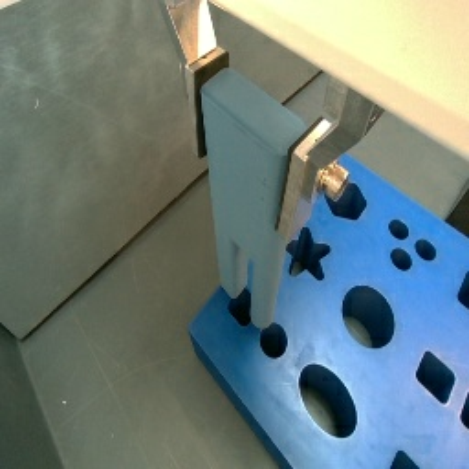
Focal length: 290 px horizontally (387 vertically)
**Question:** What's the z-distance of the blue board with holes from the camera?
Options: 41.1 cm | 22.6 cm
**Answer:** 22.6 cm

